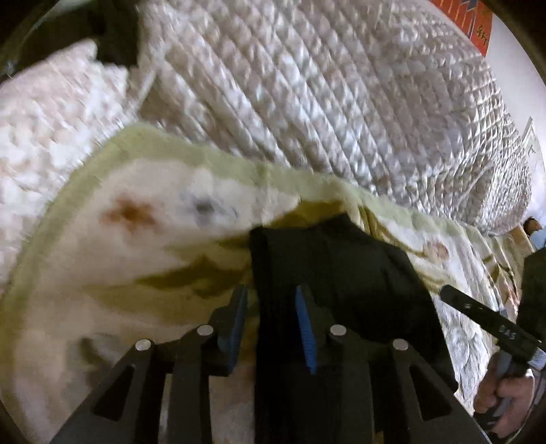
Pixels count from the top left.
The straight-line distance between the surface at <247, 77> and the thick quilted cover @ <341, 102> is 16 centimeters.
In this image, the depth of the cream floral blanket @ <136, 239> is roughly 16 centimeters.
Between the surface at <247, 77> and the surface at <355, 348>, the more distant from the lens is the surface at <247, 77>.
